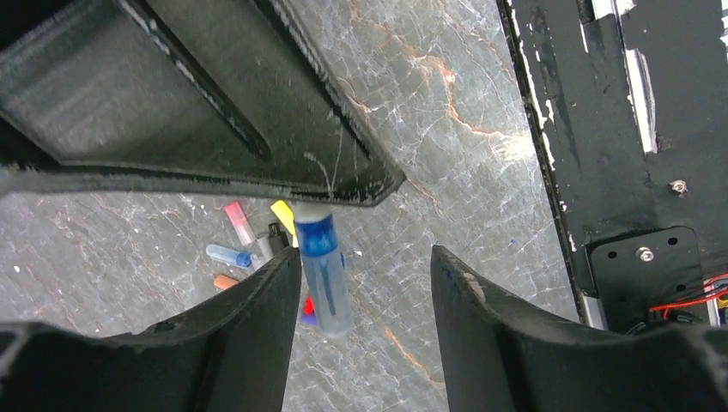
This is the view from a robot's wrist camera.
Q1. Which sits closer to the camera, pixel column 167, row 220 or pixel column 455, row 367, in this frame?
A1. Pixel column 455, row 367.

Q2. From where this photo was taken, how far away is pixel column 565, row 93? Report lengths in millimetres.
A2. 258 millimetres.

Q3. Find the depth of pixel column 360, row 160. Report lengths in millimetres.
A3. 100 millimetres.

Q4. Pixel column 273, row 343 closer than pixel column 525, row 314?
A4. No.

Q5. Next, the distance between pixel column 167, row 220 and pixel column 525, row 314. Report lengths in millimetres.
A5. 358 millimetres.

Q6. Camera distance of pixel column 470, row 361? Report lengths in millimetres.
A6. 90 millimetres.

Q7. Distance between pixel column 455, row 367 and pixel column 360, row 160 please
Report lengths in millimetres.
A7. 64 millimetres.

